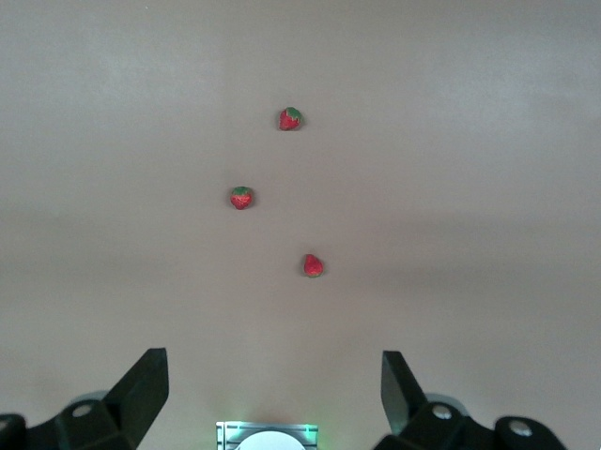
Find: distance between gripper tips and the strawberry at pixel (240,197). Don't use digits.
Four hundred sixteen millimetres.

